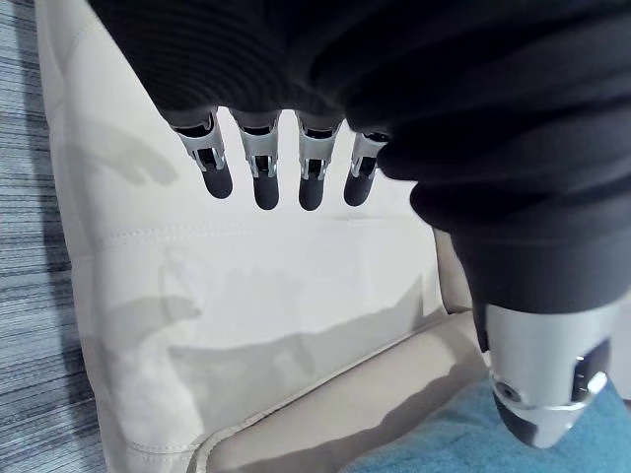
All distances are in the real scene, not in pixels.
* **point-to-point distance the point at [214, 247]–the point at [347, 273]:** 21 cm.
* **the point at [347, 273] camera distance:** 44 cm.
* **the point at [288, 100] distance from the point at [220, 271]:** 25 cm.
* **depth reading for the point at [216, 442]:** 27 cm.
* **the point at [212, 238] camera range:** 30 cm.
